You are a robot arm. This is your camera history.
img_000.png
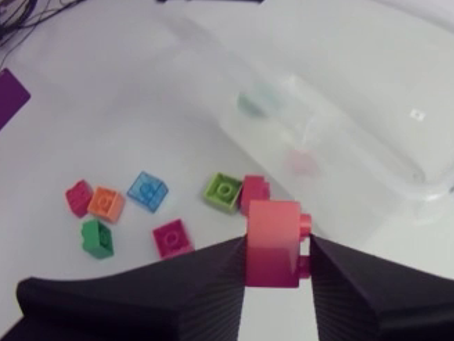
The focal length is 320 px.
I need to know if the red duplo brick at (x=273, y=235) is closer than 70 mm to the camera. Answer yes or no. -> No.
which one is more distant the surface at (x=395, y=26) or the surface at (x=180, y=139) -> The surface at (x=180, y=139) is further away.
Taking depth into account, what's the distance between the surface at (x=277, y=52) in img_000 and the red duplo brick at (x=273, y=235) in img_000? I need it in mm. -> The distance is about 347 mm.
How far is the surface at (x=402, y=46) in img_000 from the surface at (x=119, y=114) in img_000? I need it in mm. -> About 369 mm, straight-line.
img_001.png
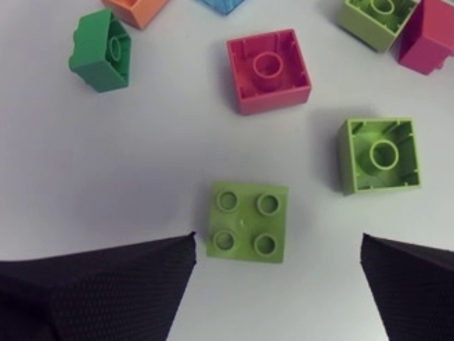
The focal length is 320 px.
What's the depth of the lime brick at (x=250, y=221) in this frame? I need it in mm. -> Maybe 126 mm.
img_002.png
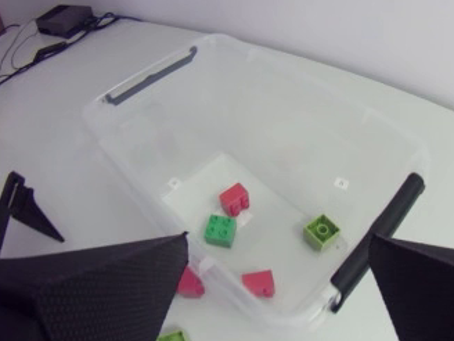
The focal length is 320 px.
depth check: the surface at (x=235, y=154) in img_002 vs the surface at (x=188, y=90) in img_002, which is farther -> the surface at (x=235, y=154) in img_002
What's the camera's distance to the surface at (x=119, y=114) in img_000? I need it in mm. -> The camera is 431 mm from the surface at (x=119, y=114) in img_000.
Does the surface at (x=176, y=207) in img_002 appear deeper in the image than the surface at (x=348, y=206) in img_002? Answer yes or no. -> Yes.
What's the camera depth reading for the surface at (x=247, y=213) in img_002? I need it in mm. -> I'd estimate 401 mm.
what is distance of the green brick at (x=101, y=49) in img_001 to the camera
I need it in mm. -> Maybe 133 mm.
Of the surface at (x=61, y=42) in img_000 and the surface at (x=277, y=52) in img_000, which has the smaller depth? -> The surface at (x=277, y=52) in img_000 sits closer.
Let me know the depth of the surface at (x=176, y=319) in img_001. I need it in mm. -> 139 mm or so.
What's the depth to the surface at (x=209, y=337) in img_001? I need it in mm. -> Looks like 136 mm.
